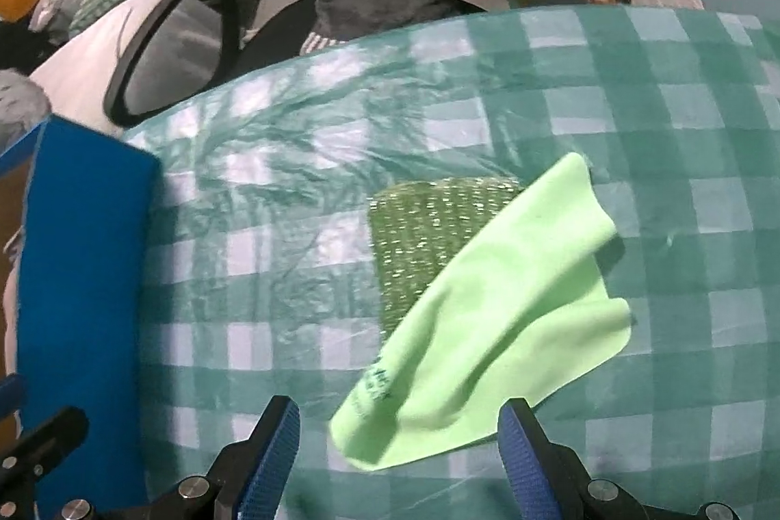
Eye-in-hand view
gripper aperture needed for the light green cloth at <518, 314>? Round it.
8 cm
